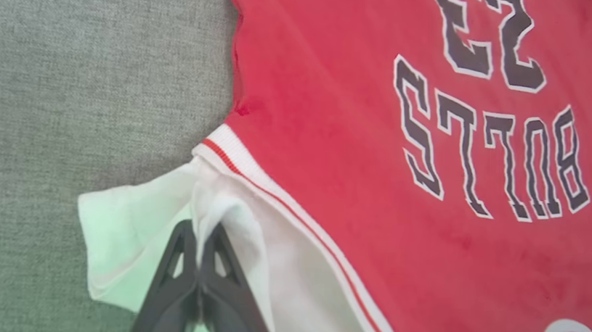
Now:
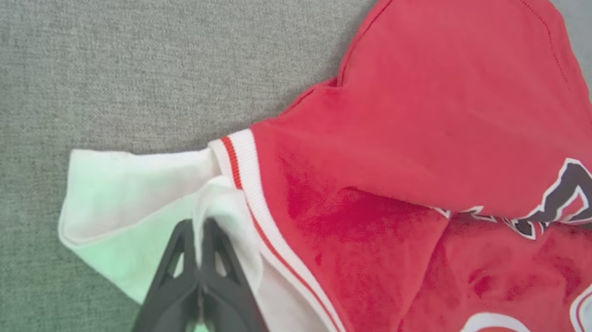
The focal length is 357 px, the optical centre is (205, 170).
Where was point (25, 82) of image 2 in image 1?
[202, 58]
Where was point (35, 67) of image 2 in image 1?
[210, 47]
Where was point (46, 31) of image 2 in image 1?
[220, 20]
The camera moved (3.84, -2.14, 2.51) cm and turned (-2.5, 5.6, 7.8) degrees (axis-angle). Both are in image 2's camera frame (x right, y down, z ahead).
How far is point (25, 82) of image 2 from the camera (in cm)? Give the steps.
Same point in image 1: (202, 58)
Lens distortion: small
With the camera's turn undone = (202, 58) rotated by (2.5, -5.6, -7.8) degrees = (150, 44)
Shift in x = 150 - 25 = 125 px
Pixels from centre = 150 - 205 = -55 px
Depth = (focal length × move right - pixels from centre × move ahead) / shift = (357 × 3.84 - (-55) × 2.51) / 125 = (1370.88 - (-138.05)) / 125 = 1508.93 / 125 = 12.1 cm
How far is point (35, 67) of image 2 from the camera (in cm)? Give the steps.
Same point in image 1: (210, 47)
Lens distortion: small
With the camera's turn undone = (210, 47) rotated by (2.5, -5.6, -7.8) degrees = (157, 31)
Shift in x = 157 - 35 = 122 px
Pixels from centre = 157 - 205 = -48 px
Depth = (focal length × move right - pixels from centre × move ahead) / shift = (357 × 3.84 - (-48) × 2.51) / 122 = (1370.88 - (-120.48)) / 122 = 1491.36 / 122 = 12.2 cm
